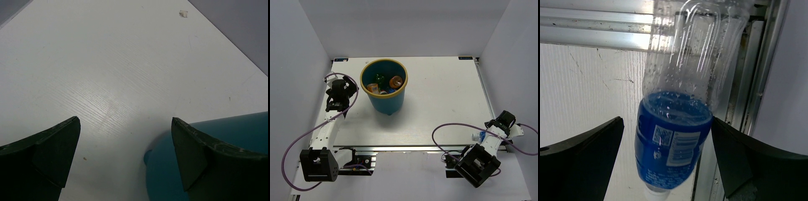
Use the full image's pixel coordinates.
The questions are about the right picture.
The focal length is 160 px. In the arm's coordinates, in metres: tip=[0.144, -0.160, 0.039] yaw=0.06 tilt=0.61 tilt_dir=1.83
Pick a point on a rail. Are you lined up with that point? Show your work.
Rail: pixel (590, 40)
Where the gripper would land if lowered vertically: (667, 121)
Offset right in the image: about -0.090 m
Offset up in the image: about 0.073 m
Image right, in the arm's axes = (cos(yaw), sin(yaw)) = (cos(0.06), sin(0.06)) = (0.998, 0.060)
Image up, in the arm's axes = (-sin(yaw), cos(yaw)) = (-0.060, 0.998)
Move = offset right * image right + offset up * image up = -0.090 * (0.998, 0.060) + 0.073 * (-0.060, 0.998) = (-0.094, 0.067) m
Goal = tip + move = (0.144, -0.160) + (-0.094, 0.067) = (0.050, -0.093) m
Distance to move = sqrt((-0.094)^2 + 0.067^2) = 0.115 m
Lined up (within 0.02 m)? 0.115 >= 0.02, so no
